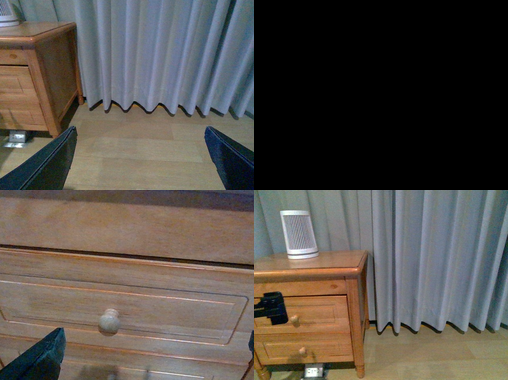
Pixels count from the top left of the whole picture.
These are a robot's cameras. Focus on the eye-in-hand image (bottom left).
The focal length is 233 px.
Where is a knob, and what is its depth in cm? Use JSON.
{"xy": [108, 320], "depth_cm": 27.5}
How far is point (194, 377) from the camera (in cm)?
35.1
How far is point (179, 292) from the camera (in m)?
0.249
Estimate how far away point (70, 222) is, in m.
0.208
